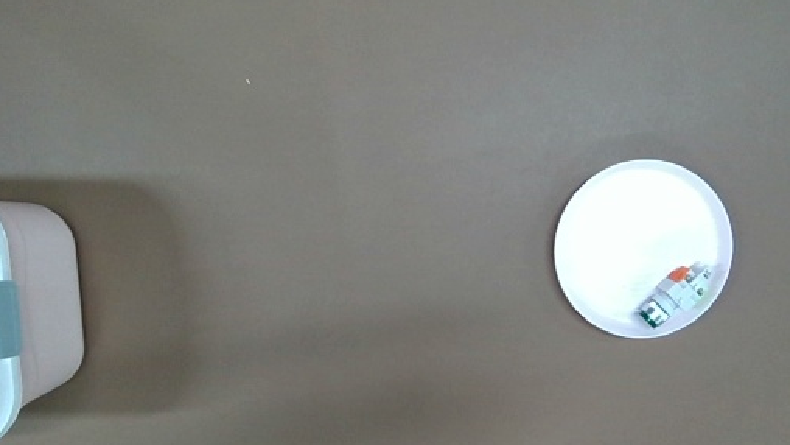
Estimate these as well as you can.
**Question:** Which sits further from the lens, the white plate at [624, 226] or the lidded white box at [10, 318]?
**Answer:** The white plate.

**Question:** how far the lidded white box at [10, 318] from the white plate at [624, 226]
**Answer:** About 56.8 cm.

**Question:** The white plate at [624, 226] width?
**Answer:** About 18.7 cm.

